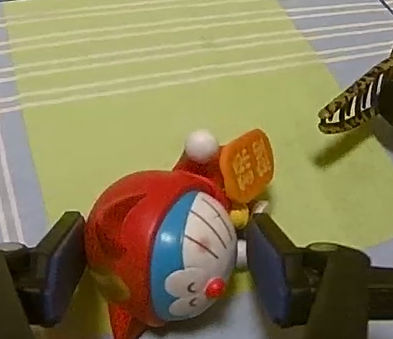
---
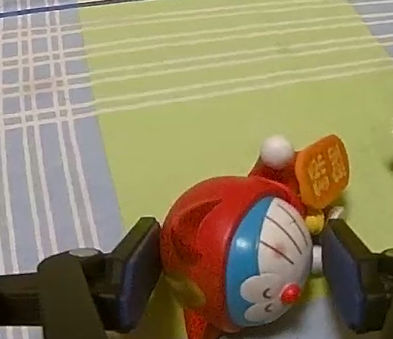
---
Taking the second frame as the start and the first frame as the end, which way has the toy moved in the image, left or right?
Left
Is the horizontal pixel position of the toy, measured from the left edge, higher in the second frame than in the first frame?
Yes
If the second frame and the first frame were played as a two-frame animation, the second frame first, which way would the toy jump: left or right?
Left
